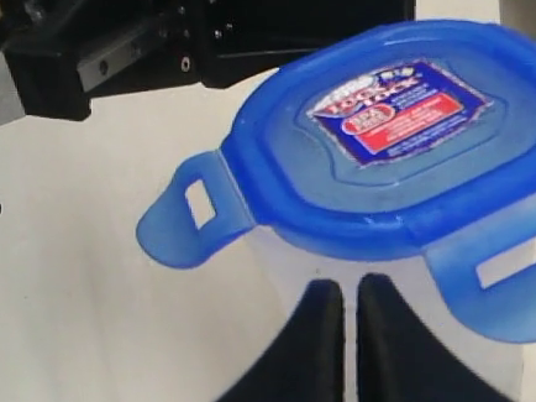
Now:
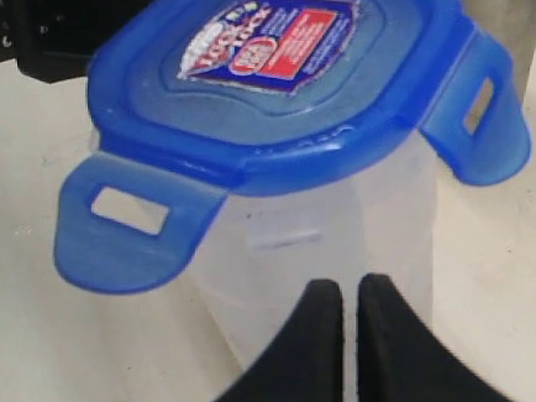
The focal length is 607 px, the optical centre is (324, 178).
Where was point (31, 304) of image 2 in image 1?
[140, 331]
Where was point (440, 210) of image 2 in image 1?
out of view
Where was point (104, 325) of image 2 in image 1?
[206, 358]
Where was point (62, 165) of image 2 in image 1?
hidden
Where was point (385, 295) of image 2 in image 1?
on the gripper
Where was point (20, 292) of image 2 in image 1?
[130, 318]
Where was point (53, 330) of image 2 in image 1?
[159, 358]
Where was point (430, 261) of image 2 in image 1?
hidden
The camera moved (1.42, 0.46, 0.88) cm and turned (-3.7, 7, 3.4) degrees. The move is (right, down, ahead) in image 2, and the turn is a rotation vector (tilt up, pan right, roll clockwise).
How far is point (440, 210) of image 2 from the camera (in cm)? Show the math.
Match in image 1: out of view, so can't triangulate
Depth by eye ≈ 31.6 cm
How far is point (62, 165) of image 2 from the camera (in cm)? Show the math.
Match in image 1: hidden, so can't triangulate
Depth by eye ≈ 39.5 cm
